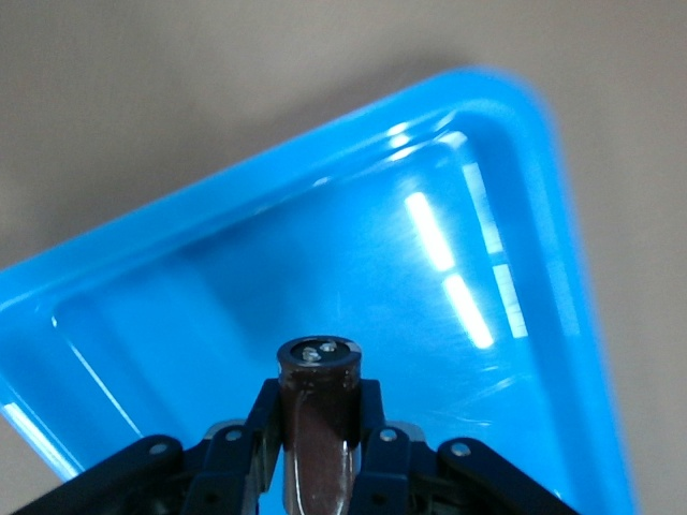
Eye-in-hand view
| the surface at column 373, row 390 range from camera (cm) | 15.1 |
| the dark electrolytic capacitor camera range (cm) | 14.1 |
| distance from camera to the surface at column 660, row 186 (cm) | 20.2 |
